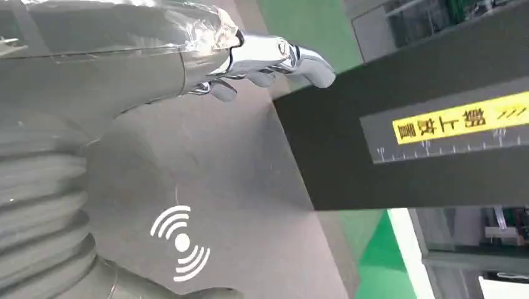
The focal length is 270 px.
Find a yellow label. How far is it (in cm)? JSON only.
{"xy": [502, 112], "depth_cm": 18.9}
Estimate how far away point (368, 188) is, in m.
0.27
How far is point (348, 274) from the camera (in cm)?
36.1
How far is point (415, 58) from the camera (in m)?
0.21
